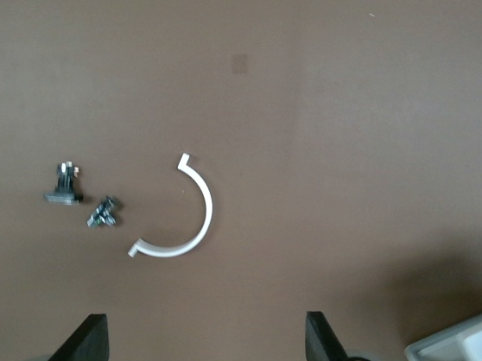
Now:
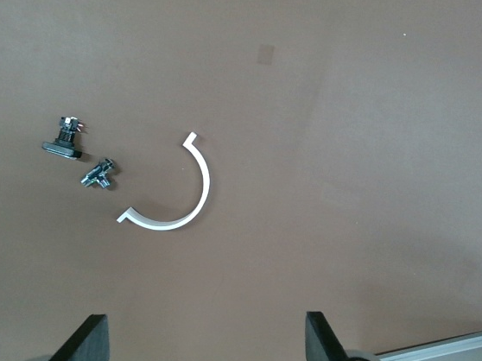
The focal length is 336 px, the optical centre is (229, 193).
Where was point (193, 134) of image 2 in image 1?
[185, 155]
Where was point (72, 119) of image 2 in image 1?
[67, 165]
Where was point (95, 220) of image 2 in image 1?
[108, 259]
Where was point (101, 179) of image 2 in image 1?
[106, 217]
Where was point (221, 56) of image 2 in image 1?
[197, 75]
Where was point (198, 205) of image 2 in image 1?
[205, 224]
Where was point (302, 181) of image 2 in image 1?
[303, 179]
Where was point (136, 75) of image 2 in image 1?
[119, 110]
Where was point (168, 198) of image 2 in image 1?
[175, 222]
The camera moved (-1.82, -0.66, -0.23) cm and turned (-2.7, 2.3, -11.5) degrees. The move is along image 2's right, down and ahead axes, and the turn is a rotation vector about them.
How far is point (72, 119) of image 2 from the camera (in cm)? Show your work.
Same point in image 1: (67, 165)
Lens distortion: small
Without the rotation = (67, 165) rotated by (2.7, -2.3, 11.5) degrees = (60, 114)
Parallax in x = 60 - 72 = -12 px
Pixels from centre = 60 - 229 = -169 px
Depth = (focal length * move right - pixels from centre * move ahead) / parallax = (336 * (-1.82) - (-169) * (-0.23)) / (-12) = (-611.52 - 38.87) / (-12) = -650.39 / (-12) = 54.2 cm
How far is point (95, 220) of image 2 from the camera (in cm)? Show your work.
Same point in image 1: (108, 259)
Lens distortion: small
Without the rotation = (108, 259) rotated by (2.7, -2.3, 11.5) degrees = (84, 217)
Parallax in x = 84 - 95 = -11 px
Pixels from centre = 84 - 229 = -145 px
Depth = (focal length * move right - pixels from centre * move ahead) / parallax = (336 * (-1.82) - (-145) * (-0.23)) / (-11) = (-611.52 - 33.35) / (-11) = -644.87 / (-11) = 58.6 cm
